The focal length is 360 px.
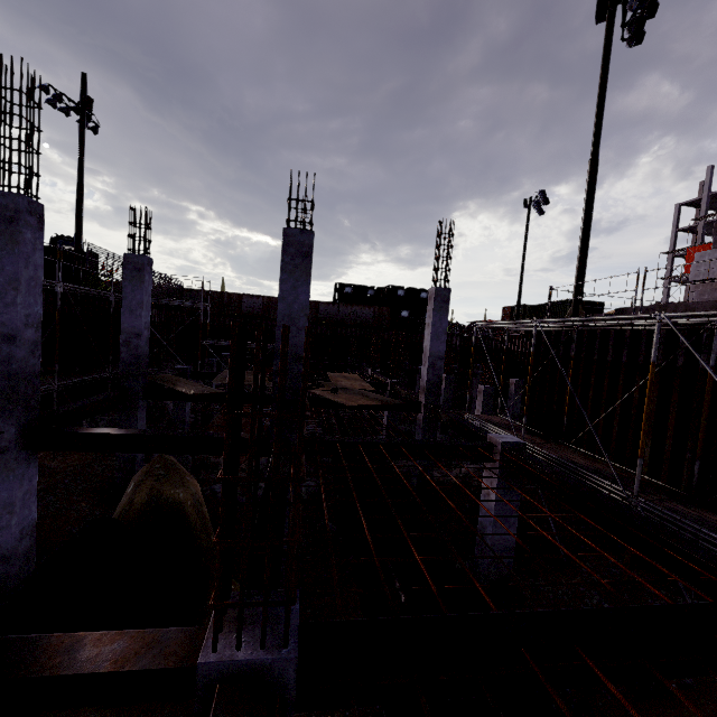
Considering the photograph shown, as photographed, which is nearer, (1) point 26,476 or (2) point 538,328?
(1) point 26,476

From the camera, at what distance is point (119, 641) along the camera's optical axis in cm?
243

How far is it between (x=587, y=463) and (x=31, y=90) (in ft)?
48.9

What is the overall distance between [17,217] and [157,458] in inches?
226

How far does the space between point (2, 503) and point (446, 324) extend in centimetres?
1204

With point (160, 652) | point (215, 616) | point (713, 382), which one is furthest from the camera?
point (713, 382)

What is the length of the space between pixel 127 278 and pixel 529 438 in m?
13.9

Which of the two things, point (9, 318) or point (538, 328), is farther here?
point (538, 328)

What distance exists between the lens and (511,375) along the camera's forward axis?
29.0 metres

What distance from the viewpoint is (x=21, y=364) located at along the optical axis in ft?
21.1

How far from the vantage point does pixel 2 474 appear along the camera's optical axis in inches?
252

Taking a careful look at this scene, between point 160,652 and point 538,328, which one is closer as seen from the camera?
point 160,652

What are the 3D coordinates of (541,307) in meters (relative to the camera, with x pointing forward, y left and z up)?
(28.19, -14.40, 4.01)

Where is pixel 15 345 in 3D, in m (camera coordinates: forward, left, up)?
(6.28, 6.01, 0.23)

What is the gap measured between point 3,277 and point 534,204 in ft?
105

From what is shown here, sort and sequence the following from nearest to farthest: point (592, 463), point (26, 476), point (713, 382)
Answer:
point (26, 476) → point (713, 382) → point (592, 463)

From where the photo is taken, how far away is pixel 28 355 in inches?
259

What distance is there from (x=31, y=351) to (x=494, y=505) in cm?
980

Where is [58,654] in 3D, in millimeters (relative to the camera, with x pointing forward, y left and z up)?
(2303, 1925, -1903)

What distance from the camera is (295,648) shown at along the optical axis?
7.63 feet

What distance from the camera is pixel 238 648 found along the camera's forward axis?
226 cm

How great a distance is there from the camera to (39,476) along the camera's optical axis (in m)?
12.2

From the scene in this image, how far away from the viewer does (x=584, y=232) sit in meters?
12.8
